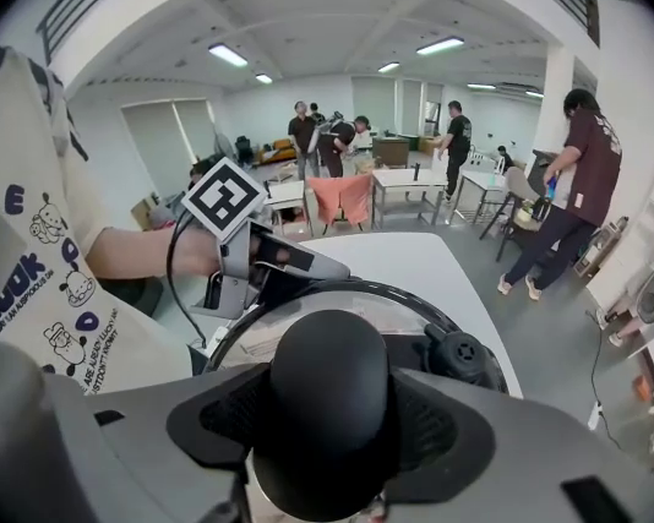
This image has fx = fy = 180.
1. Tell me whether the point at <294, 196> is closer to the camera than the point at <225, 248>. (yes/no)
no
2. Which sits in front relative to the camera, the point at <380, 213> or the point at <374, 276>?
the point at <374, 276>
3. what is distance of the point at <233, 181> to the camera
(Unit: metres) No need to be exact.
0.18 m
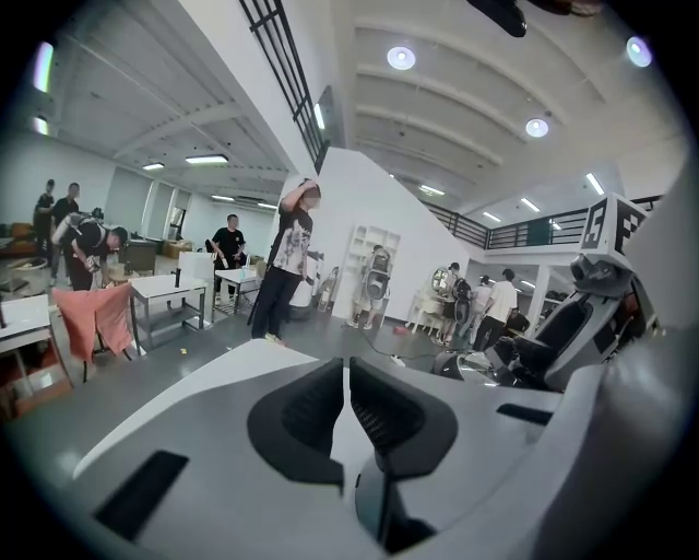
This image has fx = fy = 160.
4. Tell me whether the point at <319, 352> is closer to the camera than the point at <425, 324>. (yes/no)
yes
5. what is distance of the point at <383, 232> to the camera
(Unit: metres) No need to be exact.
3.57 m
